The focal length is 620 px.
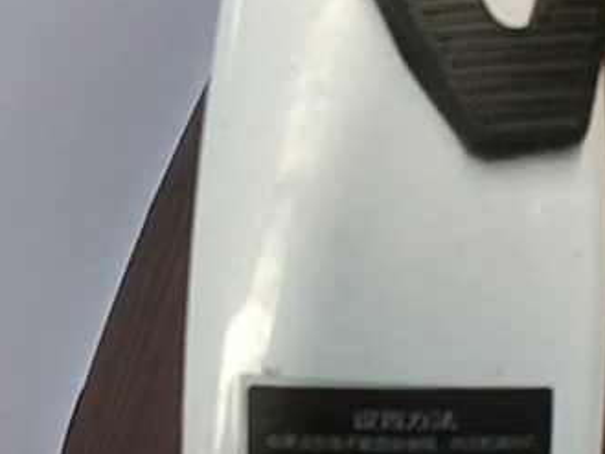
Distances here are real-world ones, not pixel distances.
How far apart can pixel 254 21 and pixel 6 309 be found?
0.610 metres

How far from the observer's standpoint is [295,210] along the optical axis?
0.237 feet

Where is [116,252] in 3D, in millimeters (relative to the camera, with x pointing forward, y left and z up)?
(676, 209, -28)

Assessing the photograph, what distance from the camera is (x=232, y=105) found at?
7.6cm

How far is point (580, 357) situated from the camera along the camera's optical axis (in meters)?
0.066

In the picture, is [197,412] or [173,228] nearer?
[197,412]

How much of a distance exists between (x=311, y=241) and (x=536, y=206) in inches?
1.05

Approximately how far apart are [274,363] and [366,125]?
30 millimetres

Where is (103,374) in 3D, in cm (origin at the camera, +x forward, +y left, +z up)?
(60.7, 20.7, -14.9)

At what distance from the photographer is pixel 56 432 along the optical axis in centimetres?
61.1

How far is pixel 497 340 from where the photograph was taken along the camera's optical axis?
0.219 ft

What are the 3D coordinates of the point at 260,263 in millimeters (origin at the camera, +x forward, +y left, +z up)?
(72, 5, -4)

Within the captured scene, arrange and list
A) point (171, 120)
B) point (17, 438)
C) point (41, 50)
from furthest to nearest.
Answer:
point (171, 120), point (41, 50), point (17, 438)

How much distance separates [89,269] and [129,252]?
2.03 inches

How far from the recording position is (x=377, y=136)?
72 mm

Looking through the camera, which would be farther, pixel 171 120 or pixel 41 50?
pixel 171 120

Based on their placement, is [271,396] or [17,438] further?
[17,438]

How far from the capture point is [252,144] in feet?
0.244

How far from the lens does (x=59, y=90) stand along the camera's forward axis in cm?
64.6

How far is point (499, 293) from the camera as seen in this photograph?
68 millimetres

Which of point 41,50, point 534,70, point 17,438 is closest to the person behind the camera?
point 534,70
